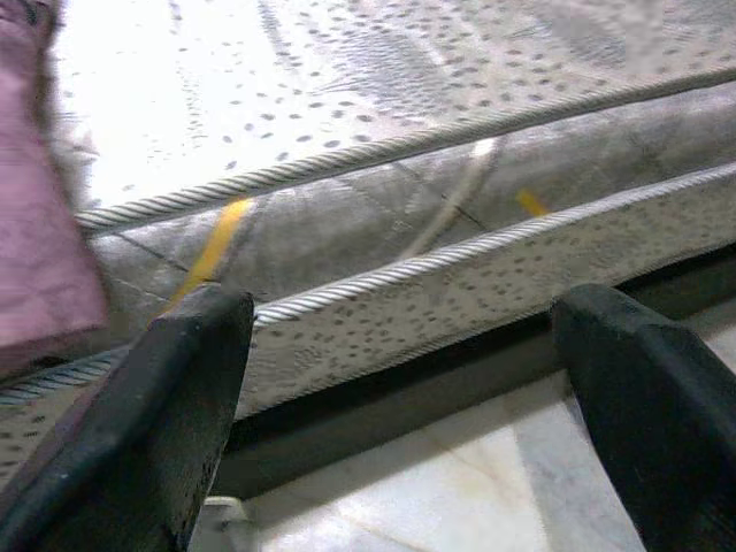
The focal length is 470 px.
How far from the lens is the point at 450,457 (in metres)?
0.567

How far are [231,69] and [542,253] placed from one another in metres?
0.236

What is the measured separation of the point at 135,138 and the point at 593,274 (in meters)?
0.355

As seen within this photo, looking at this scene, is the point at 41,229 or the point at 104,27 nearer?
the point at 41,229

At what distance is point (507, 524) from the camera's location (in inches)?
20.79

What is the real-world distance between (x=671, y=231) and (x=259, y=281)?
343 mm

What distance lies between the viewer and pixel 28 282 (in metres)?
0.200

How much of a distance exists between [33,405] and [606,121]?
1.158ft

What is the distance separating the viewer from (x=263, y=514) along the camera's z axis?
51.8 cm

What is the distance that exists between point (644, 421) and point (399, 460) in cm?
53.3

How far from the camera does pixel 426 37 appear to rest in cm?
31.6

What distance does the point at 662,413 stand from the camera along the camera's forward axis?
66 mm

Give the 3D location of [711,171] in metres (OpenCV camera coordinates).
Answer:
(0.249, -0.072, 0.340)

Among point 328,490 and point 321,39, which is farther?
point 328,490

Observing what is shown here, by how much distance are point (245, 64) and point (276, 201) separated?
11.2 centimetres

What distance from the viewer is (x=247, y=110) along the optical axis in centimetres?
26.1

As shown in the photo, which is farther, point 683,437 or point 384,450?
point 384,450

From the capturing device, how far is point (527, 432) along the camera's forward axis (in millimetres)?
589

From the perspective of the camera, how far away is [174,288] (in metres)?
0.229

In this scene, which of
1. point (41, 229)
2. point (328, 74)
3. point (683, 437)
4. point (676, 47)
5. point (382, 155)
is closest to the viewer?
point (683, 437)

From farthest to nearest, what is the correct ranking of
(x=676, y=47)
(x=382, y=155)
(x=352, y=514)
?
(x=352, y=514) → (x=676, y=47) → (x=382, y=155)

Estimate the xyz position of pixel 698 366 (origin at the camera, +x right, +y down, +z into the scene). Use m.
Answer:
(0.046, 0.013, 0.064)

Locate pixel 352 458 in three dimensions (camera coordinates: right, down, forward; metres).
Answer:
(-0.019, 0.224, 0.558)
